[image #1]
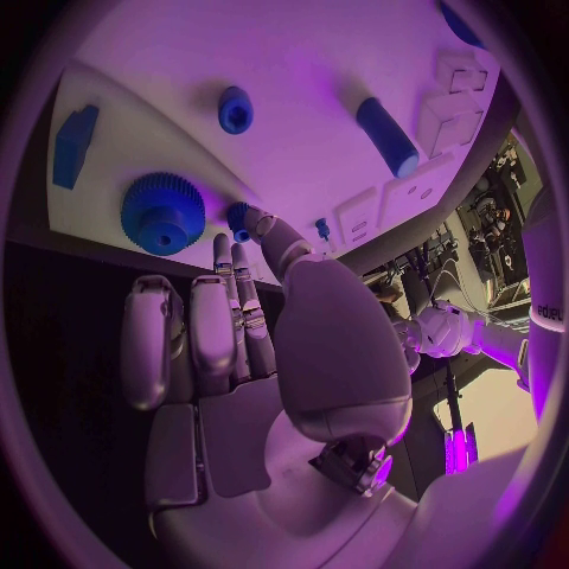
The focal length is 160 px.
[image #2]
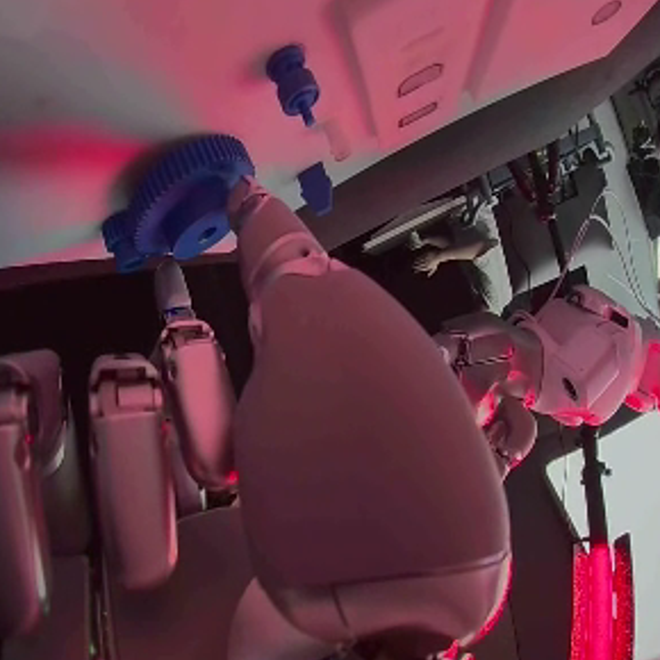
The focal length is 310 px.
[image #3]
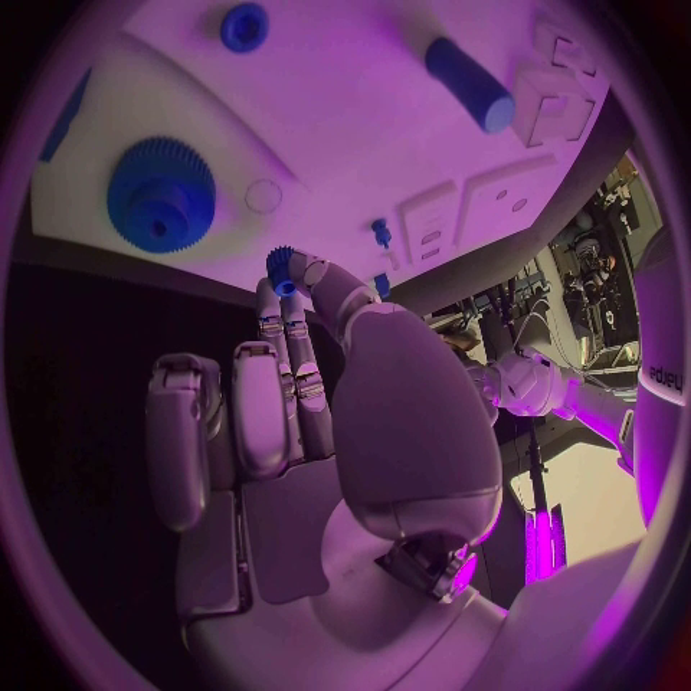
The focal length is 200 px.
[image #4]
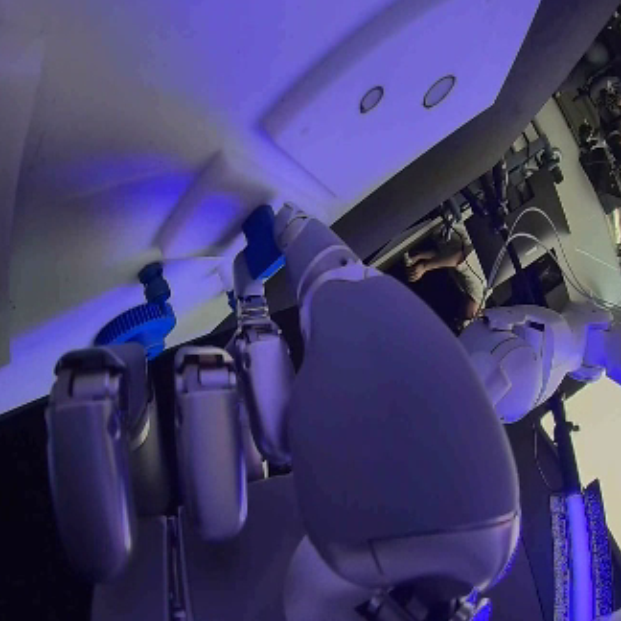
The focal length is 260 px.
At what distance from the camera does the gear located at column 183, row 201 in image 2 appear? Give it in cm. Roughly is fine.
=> 11 centimetres
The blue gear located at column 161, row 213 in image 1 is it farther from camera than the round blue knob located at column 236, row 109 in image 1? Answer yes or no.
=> yes
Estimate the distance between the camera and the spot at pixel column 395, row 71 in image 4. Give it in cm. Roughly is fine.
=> 9 centimetres
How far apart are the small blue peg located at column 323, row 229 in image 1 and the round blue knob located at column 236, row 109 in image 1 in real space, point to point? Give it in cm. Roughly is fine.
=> 15 centimetres
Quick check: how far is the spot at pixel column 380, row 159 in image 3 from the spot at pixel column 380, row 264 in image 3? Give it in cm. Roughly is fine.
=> 14 centimetres
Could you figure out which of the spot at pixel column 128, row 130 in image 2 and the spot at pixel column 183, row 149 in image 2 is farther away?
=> the spot at pixel column 183, row 149 in image 2
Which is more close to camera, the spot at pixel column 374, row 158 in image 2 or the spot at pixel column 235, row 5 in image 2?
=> the spot at pixel column 235, row 5 in image 2
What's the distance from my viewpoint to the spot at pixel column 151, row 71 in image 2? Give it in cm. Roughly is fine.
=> 6 centimetres
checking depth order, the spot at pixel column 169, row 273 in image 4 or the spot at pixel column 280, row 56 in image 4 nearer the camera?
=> the spot at pixel column 280, row 56 in image 4
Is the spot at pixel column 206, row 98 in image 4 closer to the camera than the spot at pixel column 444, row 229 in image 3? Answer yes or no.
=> yes
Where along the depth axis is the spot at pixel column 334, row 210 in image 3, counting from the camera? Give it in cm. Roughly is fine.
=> 13 centimetres
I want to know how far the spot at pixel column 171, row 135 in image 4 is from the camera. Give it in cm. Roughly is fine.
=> 7 centimetres
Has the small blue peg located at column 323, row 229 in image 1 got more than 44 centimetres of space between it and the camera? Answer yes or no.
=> no
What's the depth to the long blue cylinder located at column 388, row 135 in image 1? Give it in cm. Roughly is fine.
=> 5 centimetres
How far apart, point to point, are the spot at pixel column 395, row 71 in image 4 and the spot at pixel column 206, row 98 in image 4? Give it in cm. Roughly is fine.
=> 7 centimetres
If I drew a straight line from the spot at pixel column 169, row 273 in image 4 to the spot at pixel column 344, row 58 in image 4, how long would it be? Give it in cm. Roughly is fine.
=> 13 centimetres
